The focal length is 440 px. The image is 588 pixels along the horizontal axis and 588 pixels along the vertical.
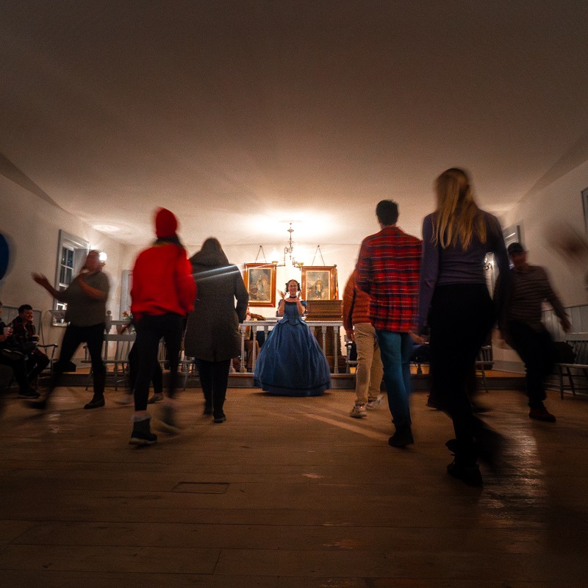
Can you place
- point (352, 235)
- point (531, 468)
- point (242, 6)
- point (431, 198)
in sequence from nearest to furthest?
1. point (531, 468)
2. point (242, 6)
3. point (431, 198)
4. point (352, 235)

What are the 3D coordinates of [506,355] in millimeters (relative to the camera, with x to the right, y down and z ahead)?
(3886, 1121, 8078)

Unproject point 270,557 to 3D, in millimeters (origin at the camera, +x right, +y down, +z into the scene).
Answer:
(-57, 644, 1081)

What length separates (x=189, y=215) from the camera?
8.82 metres

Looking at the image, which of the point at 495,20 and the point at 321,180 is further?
the point at 321,180

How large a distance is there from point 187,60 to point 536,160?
4736 mm

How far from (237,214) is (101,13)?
5361 mm

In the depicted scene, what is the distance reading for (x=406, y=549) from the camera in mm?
1126

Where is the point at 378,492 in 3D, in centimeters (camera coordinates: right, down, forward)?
(30, 71, 158)

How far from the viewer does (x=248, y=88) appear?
4.42m

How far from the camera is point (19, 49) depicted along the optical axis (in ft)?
12.6

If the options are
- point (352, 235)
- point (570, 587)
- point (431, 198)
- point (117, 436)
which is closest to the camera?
point (570, 587)

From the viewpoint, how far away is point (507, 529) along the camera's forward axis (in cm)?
125

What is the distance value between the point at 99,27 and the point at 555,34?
3.71 meters

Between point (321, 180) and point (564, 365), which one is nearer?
point (564, 365)

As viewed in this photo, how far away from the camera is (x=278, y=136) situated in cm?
541

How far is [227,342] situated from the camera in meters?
3.11

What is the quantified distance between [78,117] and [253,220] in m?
4.45

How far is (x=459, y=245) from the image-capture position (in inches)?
69.6

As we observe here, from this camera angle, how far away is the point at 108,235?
1031cm

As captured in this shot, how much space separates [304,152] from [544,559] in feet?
17.8

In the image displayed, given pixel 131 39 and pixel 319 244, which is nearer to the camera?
pixel 131 39

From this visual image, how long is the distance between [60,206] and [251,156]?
14.2 ft
